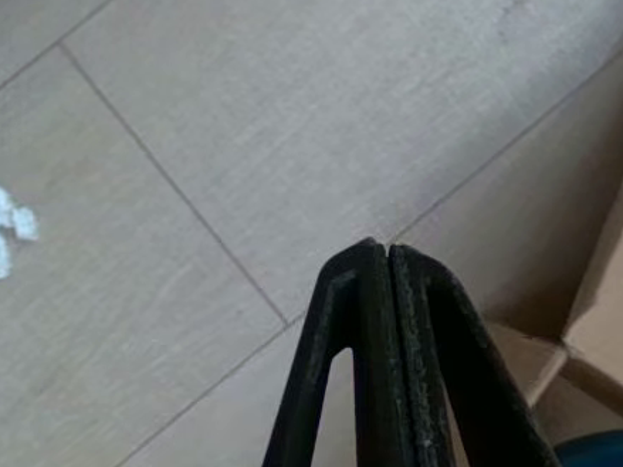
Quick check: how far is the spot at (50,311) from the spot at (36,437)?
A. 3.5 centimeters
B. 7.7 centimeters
B
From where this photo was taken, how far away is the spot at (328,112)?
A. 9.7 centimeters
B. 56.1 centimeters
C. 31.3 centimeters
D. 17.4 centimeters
B
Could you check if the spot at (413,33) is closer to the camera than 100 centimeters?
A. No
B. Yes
B
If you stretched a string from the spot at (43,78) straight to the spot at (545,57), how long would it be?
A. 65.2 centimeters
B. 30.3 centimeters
B
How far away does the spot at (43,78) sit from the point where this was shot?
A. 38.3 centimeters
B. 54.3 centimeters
B
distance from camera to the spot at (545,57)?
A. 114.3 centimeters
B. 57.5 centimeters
B
